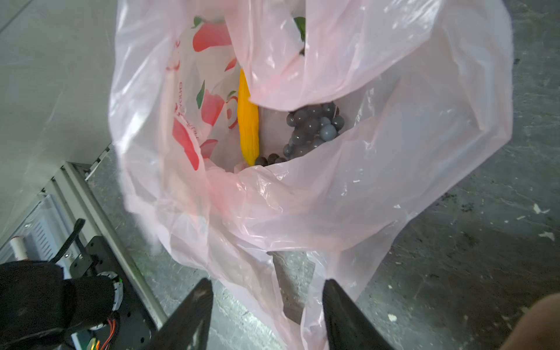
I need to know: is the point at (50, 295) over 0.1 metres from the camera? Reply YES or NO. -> YES
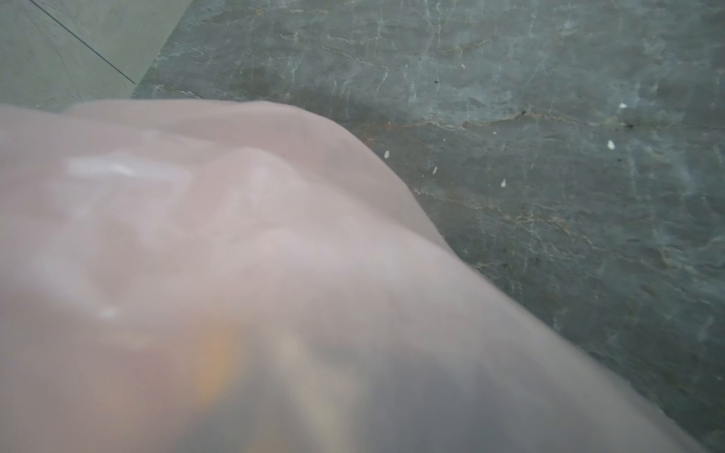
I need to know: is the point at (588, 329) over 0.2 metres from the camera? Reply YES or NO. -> NO
